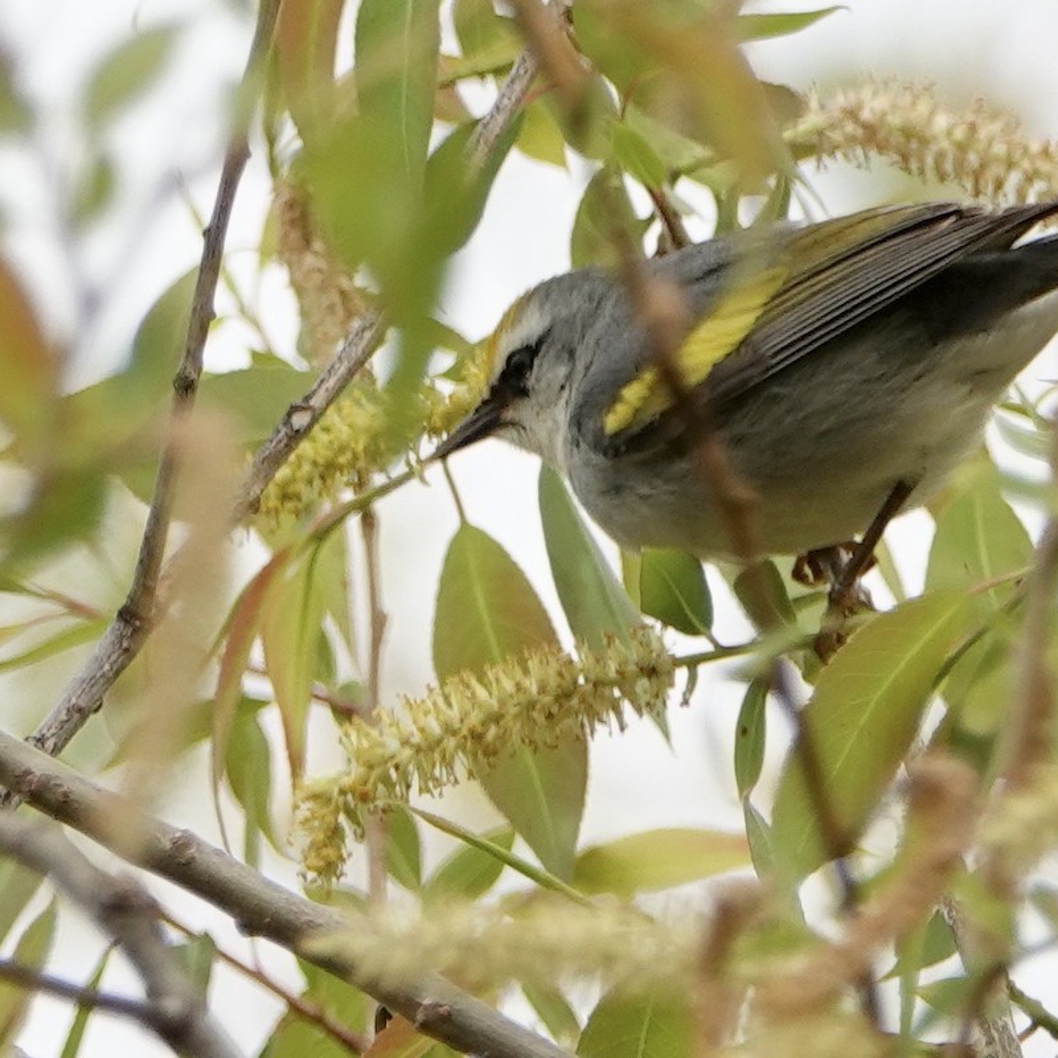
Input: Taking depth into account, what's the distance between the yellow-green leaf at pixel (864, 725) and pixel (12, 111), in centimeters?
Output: They're about 15.8 centimeters apart.
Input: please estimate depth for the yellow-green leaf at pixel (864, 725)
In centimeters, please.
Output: I'd say 44.1 centimeters.
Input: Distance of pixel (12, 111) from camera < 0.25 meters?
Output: No
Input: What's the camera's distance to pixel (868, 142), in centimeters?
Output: Looks like 52.8 centimeters.
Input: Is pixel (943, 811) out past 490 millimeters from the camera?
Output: No
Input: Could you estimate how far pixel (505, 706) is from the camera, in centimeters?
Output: It's roughly 45.8 centimeters from the lens.
